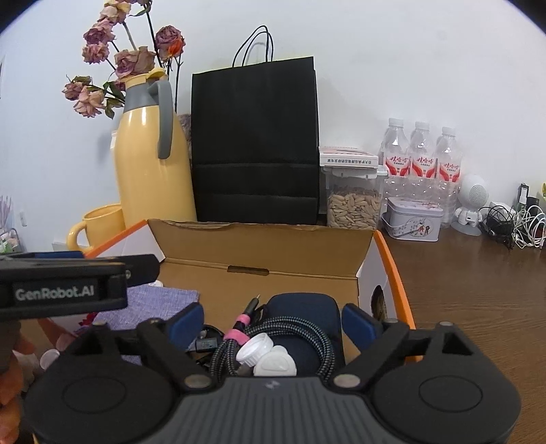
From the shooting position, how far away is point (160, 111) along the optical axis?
0.302 meters

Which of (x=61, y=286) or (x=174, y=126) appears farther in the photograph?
(x=174, y=126)

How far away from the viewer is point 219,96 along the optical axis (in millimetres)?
425

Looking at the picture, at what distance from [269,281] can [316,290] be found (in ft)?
0.201

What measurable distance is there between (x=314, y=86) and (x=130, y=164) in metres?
0.332

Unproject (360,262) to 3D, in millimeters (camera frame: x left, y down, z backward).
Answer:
(-108, 20, -305)

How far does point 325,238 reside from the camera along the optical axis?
30.2cm

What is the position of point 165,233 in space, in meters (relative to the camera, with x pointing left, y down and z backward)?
(0.161, -0.019, -0.353)

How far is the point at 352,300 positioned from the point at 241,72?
0.437m

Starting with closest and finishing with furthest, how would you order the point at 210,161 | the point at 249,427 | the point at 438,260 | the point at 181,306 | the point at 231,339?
the point at 249,427 < the point at 231,339 < the point at 181,306 < the point at 438,260 < the point at 210,161

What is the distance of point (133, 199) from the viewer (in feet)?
1.225

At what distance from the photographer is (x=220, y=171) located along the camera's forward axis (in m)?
0.481

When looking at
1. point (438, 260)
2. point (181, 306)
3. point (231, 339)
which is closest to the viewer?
point (231, 339)

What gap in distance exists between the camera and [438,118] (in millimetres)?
426

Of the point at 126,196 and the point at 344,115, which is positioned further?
the point at 344,115

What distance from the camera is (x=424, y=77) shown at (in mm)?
393

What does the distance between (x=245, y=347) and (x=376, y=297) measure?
0.427ft

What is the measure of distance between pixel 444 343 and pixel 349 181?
0.381 metres

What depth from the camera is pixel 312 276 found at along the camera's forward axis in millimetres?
327

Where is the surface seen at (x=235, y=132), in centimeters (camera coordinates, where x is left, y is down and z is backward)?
(7.3, -21.7, -44.7)

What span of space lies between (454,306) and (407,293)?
0.220ft

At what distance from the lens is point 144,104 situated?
0.328 meters

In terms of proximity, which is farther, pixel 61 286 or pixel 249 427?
pixel 61 286
